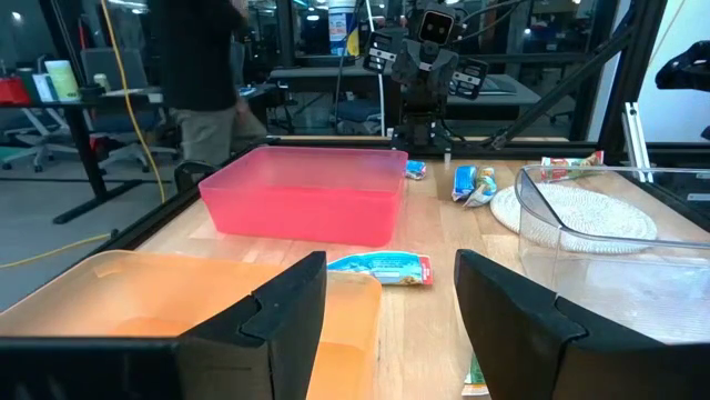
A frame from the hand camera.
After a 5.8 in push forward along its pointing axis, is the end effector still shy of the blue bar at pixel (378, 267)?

yes

